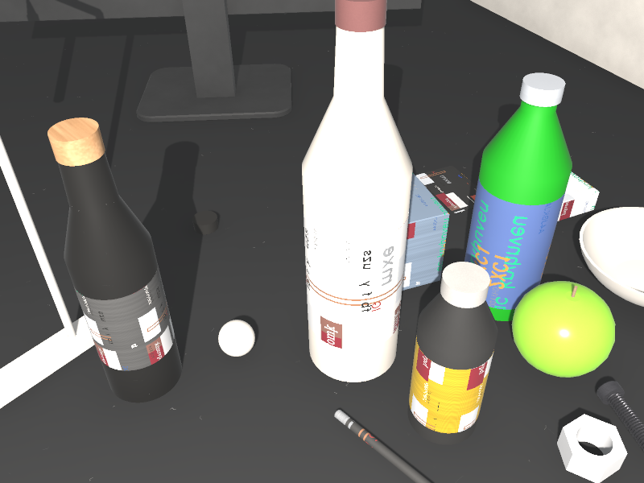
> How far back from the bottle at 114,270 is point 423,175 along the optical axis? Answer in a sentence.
The offset in depth of point 423,175 relative to the bottle at 114,270 is 33.7 cm.
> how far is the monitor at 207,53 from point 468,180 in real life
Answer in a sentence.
Point 468,180 and the monitor at 207,53 are 40.3 cm apart.
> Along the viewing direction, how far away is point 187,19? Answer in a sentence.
The camera is separated from point 187,19 by 83.7 cm.
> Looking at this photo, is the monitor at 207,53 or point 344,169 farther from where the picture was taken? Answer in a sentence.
Comparing point 344,169 and the monitor at 207,53, the more distant object is the monitor at 207,53.
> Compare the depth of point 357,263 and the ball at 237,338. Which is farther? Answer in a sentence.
Of point 357,263 and the ball at 237,338, the camera is farther from the ball at 237,338.
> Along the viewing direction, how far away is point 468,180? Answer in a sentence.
The depth of point 468,180 is 74.5 cm.
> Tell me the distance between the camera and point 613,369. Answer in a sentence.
Point 613,369 is at a depth of 52.2 cm.
